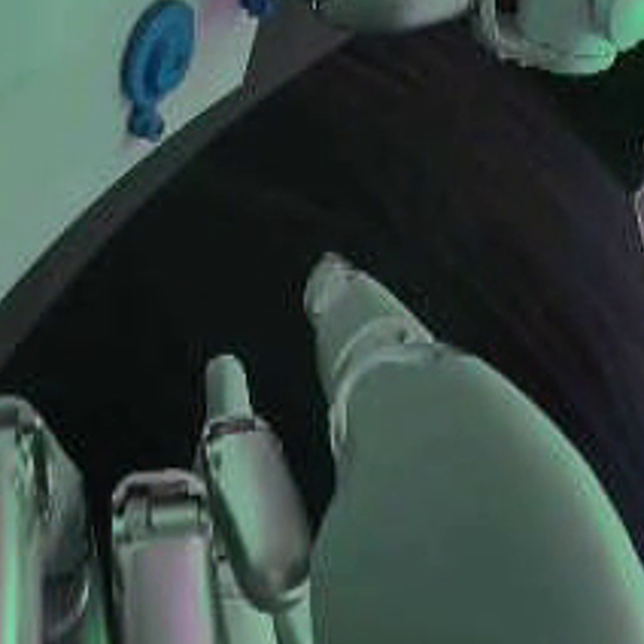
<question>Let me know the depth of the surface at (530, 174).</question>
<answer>Its depth is about 149.1 centimeters.</answer>
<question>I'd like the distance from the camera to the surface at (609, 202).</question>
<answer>190.0 centimeters from the camera.</answer>
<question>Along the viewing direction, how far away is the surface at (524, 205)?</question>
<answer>I'd say 135.1 centimeters.</answer>
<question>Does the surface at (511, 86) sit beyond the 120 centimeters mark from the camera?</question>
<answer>yes</answer>
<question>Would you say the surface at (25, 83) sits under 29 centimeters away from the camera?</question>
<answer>yes</answer>
